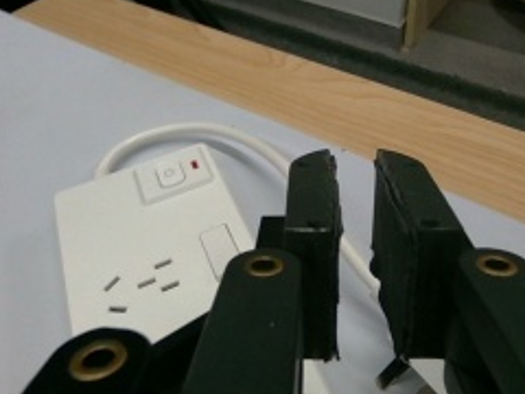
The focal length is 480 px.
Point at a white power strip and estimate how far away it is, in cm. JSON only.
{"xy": [145, 248], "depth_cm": 22.2}
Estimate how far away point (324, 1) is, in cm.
153.7
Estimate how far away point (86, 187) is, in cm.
25.1
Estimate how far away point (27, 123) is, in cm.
32.9
